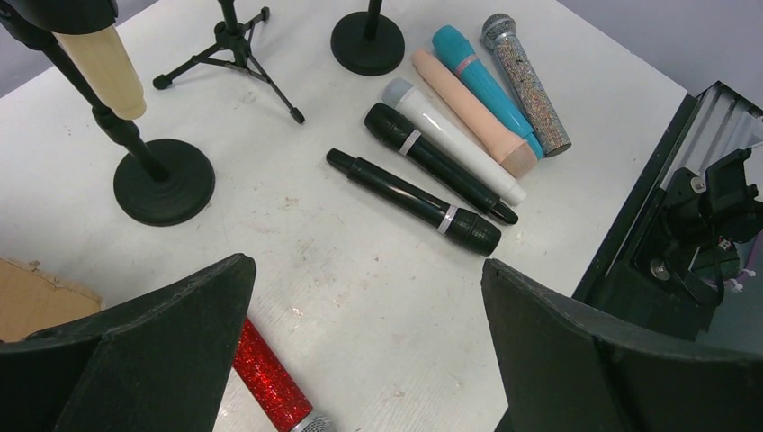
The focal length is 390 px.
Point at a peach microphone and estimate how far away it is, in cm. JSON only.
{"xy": [509, 150], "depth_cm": 50.6}
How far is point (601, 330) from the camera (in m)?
0.078
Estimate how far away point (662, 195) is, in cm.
56.7
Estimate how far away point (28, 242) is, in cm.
42.2
